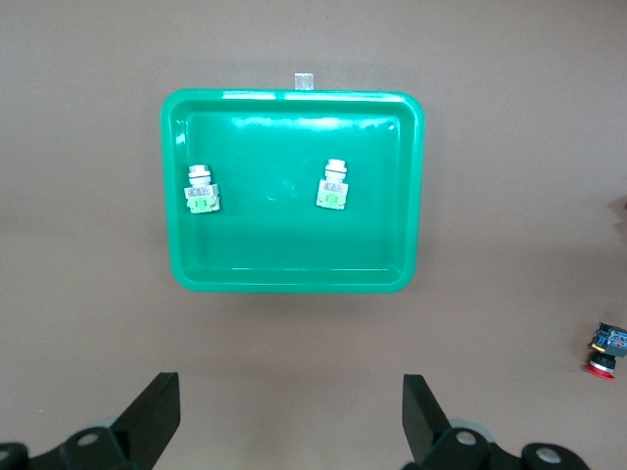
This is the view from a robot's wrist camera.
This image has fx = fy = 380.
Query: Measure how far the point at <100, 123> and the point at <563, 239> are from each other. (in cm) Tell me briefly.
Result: The distance from the point at <100, 123> to the point at <563, 239> is 66.4 centimeters.
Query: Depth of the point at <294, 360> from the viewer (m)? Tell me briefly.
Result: The z-distance from the camera to the point at <294, 360> is 0.578 meters.
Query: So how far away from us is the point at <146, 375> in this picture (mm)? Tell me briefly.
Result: Relative to the camera, the point at <146, 375> sits at a depth of 579 millimeters.
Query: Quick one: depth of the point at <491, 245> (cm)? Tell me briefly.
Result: In camera coordinates, the point at <491, 245> has a depth of 54.5 centimeters.
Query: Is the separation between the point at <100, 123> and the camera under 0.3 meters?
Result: No
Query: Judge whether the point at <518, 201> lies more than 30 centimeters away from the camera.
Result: Yes
